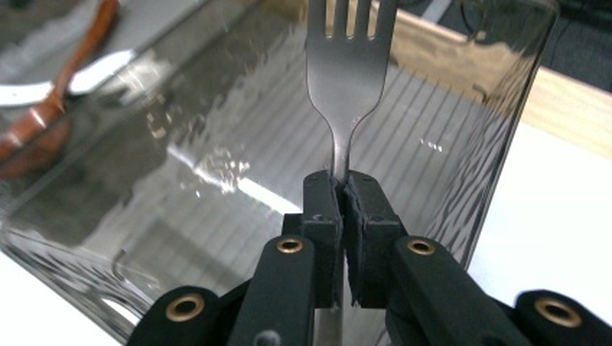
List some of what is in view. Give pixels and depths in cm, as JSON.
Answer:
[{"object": "fork", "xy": [348, 71], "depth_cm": 8.8}]

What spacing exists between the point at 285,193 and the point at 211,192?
1.88 inches

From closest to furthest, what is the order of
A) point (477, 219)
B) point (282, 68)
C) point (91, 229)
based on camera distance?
point (477, 219)
point (91, 229)
point (282, 68)

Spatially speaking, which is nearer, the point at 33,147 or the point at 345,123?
the point at 345,123

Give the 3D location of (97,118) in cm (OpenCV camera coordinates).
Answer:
(-10.3, -2.7, 15.4)

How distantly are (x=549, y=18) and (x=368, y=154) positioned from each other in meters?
0.133

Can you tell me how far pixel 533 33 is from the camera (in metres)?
0.198

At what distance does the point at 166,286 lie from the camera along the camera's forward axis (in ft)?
0.589

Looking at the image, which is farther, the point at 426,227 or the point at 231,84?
the point at 231,84

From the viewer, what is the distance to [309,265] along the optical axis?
62mm

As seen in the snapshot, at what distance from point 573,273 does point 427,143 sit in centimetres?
11.6

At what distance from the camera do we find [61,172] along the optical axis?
0.501 feet

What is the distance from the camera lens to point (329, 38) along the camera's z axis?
0.087m

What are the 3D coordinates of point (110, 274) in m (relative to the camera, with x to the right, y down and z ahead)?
(-0.112, 0.058, 0.178)

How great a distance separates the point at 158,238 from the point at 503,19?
259mm

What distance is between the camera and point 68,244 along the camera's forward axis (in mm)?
182

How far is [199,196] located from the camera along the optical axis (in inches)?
7.97

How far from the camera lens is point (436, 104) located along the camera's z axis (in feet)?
0.795
